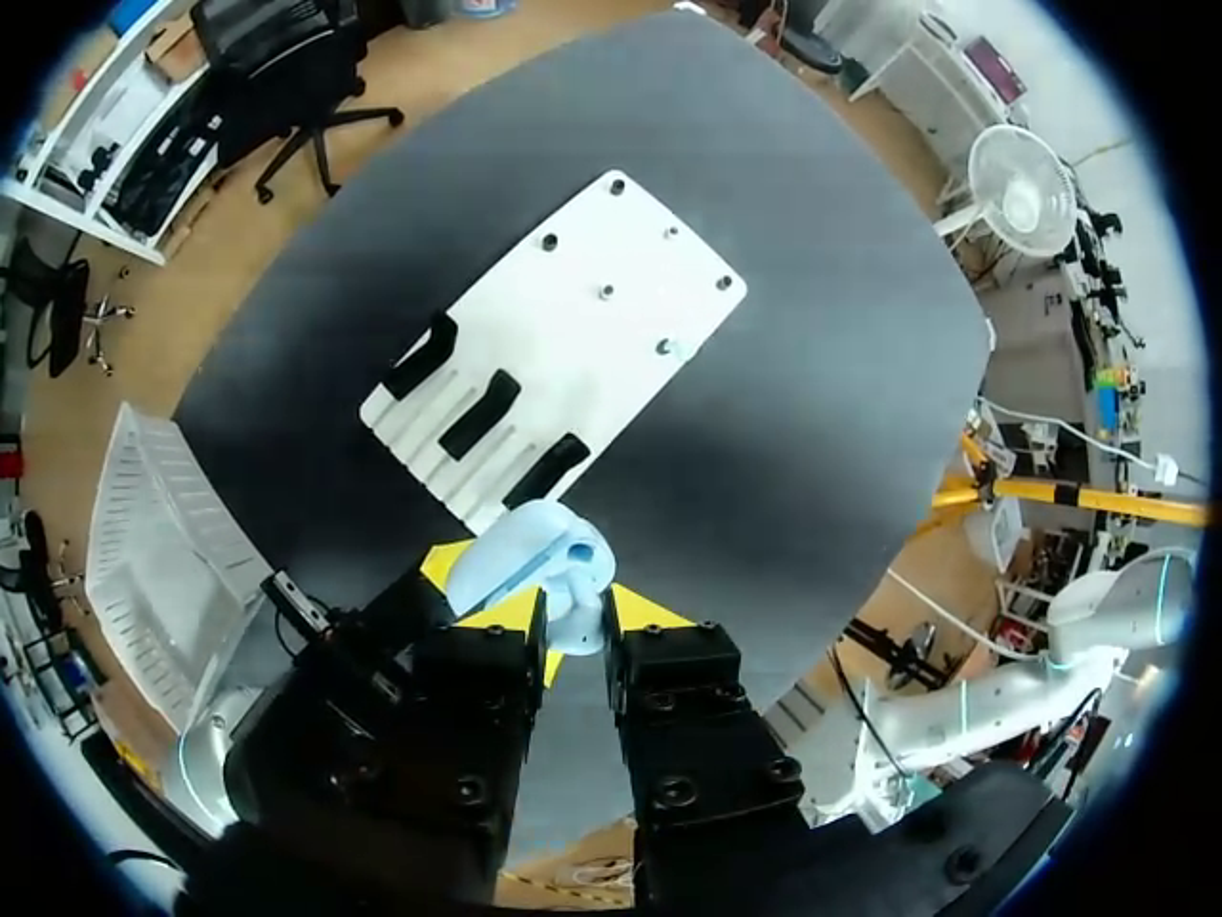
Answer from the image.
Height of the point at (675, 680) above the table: 232 millimetres
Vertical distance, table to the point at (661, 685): 233 millimetres
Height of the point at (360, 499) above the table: 0 millimetres
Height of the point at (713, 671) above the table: 234 millimetres
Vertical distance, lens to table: 302 millimetres
